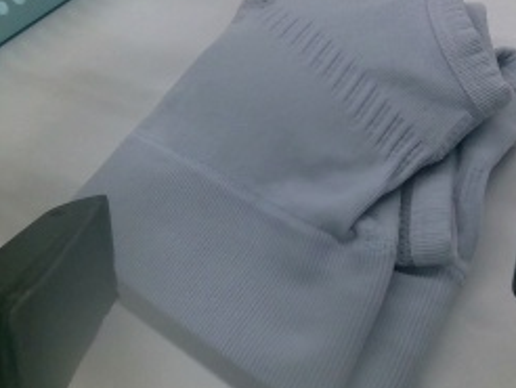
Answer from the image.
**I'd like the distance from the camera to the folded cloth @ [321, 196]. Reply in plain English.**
The distance from the camera to the folded cloth @ [321, 196] is 163 mm.

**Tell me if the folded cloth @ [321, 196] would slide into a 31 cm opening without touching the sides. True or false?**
true

